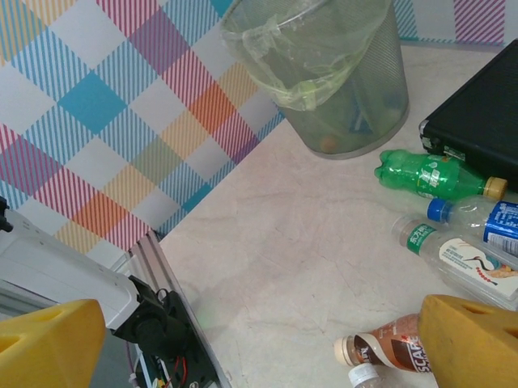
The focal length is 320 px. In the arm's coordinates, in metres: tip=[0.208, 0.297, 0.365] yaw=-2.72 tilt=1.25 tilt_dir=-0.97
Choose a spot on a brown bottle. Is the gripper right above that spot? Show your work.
Brown bottle: at (388, 352)
Spot straight below the gripper: below the picture
Error right in the picture ≈ -0.006 m
Error up in the picture ≈ 0.070 m
Picture right, in the arm's axes = (cos(yaw), sin(yaw)) = (cos(-2.72), sin(-2.72)) = (-0.912, -0.409)
Picture up, in the arm's axes = (-sin(yaw), cos(yaw)) = (0.409, -0.912)
Move = error right * picture right + error up * picture up = -0.006 * (-0.912, -0.409) + 0.070 * (0.409, -0.912) = (0.034, -0.061) m
Goal = tip + move = (0.208, 0.297) + (0.034, -0.061) = (0.242, 0.236) m
Distance to move = sqrt(0.034^2 + (-0.061)^2) = 0.070 m
Lined up (within 0.02 m)? 0.070 >= 0.02, so no
